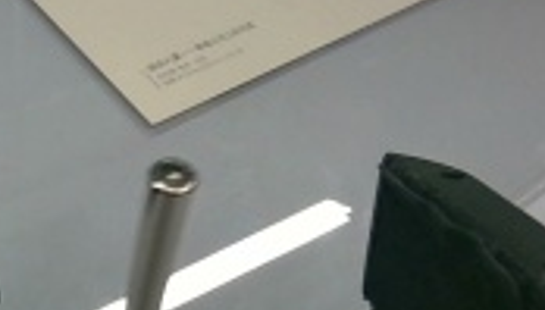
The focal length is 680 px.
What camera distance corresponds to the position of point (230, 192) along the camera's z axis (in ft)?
0.664

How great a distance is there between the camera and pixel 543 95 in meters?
0.269

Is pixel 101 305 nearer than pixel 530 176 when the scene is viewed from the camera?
Yes

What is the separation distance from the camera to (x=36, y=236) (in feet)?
0.571

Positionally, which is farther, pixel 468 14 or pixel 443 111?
pixel 468 14

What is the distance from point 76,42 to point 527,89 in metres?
0.161

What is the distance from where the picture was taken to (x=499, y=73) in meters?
0.272

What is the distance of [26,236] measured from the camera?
173 millimetres

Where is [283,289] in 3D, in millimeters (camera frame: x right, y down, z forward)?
(3, 36, 183)

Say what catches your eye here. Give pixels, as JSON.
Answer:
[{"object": "thin shiny metal post", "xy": [148, 283]}]

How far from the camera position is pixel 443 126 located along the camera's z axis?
24.5cm

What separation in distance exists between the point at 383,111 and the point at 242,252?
8.2 cm

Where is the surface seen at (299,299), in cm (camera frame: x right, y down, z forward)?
(0.7, 3.8, 18.2)

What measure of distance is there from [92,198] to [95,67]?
0.054 meters

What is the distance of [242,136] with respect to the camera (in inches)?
8.63

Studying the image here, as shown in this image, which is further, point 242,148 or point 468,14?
point 468,14

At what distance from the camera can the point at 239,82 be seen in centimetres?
23.3

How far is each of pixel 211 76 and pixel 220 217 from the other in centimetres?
5.7
